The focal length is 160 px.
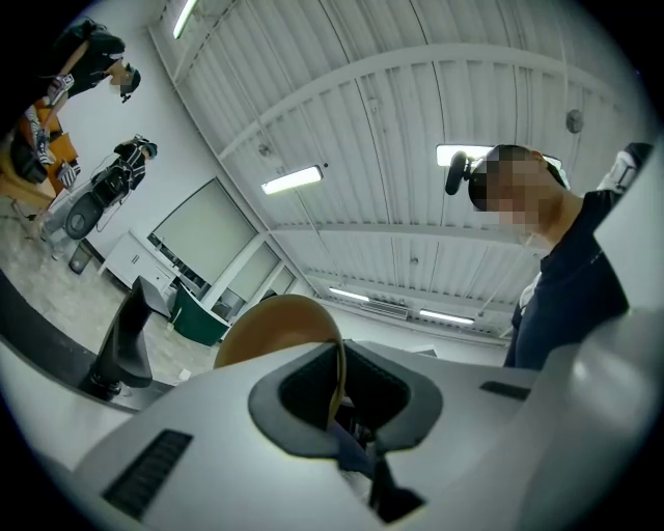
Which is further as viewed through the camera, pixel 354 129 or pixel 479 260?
pixel 479 260

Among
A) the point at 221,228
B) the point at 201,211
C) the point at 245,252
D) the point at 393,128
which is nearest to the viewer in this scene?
the point at 393,128

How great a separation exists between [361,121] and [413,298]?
324.6 centimetres

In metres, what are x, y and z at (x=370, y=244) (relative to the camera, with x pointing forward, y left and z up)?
(2.753, -0.656, 0.351)

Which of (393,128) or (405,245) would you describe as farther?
(405,245)

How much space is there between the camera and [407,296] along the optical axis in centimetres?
321.9

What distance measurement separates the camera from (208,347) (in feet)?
6.976

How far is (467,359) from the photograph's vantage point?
2964 mm

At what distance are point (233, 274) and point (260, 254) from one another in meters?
0.869

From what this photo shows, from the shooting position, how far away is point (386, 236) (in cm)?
244.8

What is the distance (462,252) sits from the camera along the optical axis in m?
1.965

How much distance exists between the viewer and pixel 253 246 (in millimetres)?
3450

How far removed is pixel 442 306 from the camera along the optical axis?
3.072 metres

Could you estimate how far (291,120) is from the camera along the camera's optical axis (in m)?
1.543

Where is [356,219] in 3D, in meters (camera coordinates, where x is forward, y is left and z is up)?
(2.454, -0.356, 0.716)

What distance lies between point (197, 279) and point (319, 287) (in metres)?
3.483

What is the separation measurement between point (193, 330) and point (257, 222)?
103.91 inches
